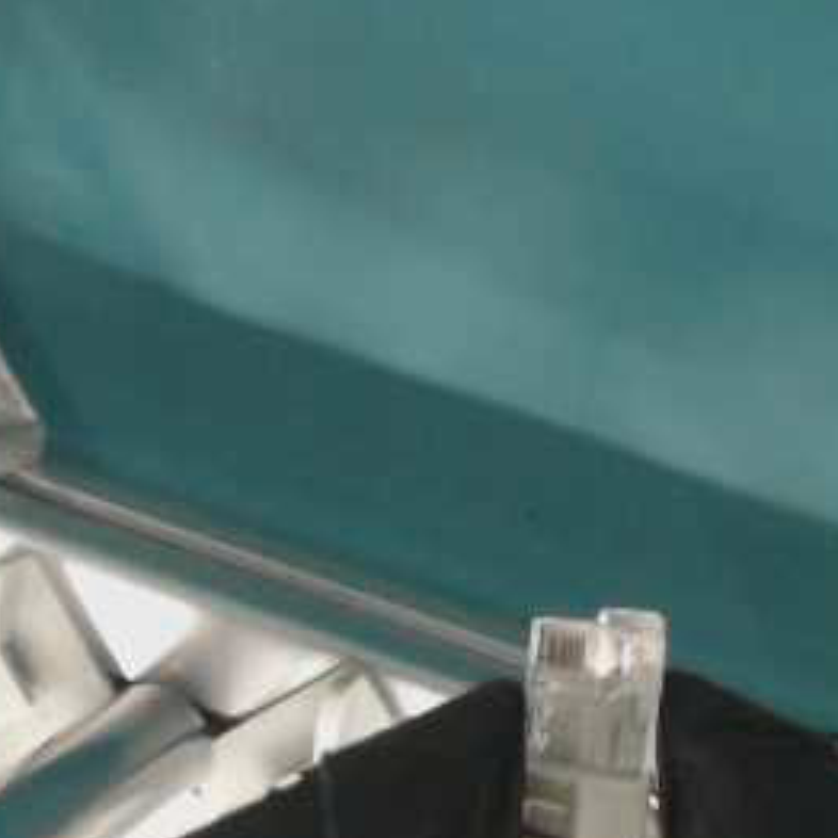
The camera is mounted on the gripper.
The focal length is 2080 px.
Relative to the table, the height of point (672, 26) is 0.0 cm.
